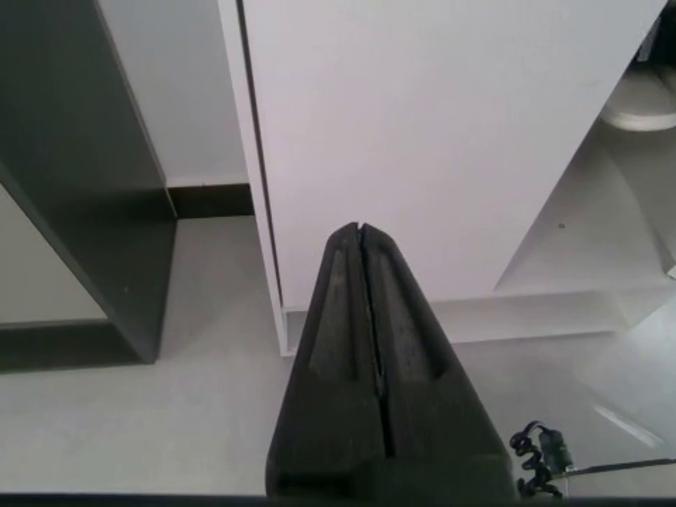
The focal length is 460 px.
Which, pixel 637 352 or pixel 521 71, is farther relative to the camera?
pixel 637 352

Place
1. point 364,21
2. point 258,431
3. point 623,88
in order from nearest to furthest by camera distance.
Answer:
point 364,21 → point 623,88 → point 258,431

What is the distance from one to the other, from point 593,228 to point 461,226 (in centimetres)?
30.1

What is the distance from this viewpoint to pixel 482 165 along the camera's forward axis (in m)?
0.408

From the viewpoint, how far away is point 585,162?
28.73 inches

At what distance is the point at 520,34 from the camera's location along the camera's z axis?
12.20 inches

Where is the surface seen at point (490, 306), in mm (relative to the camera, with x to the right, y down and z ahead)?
(239, 83, 731)

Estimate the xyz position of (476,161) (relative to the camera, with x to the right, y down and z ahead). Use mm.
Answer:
(119, -79, 403)

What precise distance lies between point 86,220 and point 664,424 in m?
0.827

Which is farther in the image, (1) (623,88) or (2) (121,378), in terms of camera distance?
(2) (121,378)

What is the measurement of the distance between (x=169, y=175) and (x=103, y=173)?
0.235 metres

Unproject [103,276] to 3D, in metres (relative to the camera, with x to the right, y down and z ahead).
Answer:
(-0.270, 0.027, 0.520)

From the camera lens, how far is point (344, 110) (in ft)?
1.132

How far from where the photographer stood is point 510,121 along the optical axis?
14.61 inches

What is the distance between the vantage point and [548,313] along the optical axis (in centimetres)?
73.3

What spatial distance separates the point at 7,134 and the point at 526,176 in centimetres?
44.0

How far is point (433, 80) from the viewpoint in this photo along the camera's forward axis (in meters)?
0.333

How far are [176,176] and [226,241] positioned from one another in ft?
0.458

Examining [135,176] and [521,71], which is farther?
[135,176]

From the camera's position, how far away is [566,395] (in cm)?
69.9

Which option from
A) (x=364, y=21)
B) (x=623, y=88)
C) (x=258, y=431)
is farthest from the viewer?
(x=258, y=431)

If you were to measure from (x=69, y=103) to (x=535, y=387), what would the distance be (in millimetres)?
715

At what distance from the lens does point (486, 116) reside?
0.363 metres
